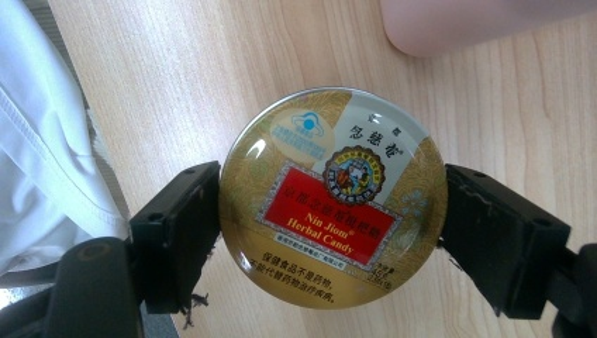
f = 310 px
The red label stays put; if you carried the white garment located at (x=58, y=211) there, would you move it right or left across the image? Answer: right
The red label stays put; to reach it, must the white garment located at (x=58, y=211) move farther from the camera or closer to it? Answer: closer
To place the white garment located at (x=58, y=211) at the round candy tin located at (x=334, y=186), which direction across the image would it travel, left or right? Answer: right
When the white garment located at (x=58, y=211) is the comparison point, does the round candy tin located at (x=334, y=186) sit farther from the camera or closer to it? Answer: closer
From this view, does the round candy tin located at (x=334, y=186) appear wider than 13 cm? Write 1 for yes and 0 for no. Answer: 0
